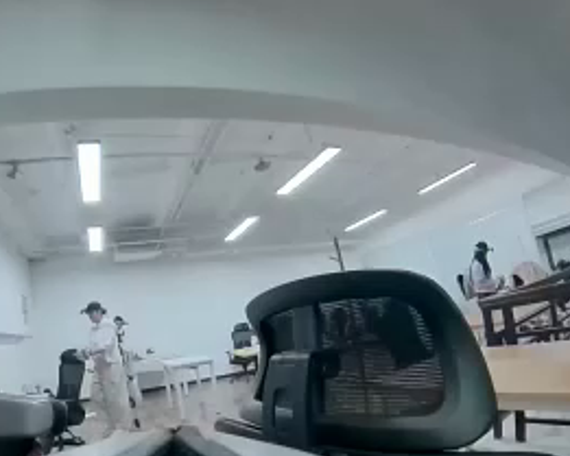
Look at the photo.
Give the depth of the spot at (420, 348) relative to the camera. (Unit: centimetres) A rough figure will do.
approximately 33 centimetres
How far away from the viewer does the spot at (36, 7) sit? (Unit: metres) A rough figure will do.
approximately 1.08 metres
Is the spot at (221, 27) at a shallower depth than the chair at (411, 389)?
no
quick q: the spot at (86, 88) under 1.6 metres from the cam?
yes
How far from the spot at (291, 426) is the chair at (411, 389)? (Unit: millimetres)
approximately 133 millimetres
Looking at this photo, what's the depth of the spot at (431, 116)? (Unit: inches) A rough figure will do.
approximately 85 inches
